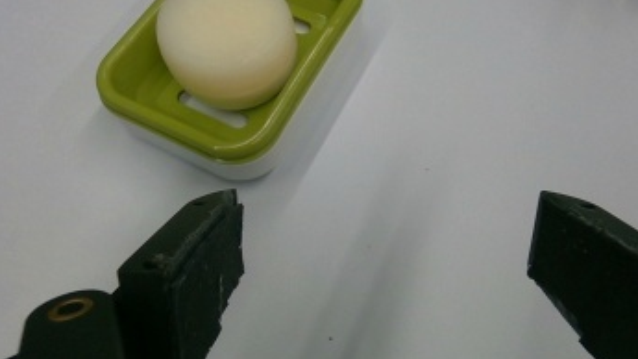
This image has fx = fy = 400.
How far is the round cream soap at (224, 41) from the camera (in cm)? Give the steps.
Actual size ≈ 6.4 cm
Opposite edges: (168, 69), (289, 9)
Size in the image = √((289 − 168)² + (69 − 9)²) = 135 px
Depth = focal length × actual size / size in the image = 400 × 6.4 / 135 = 19.0 cm
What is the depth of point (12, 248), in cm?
19.1
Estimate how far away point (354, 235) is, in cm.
19.9
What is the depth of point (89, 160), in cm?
20.8
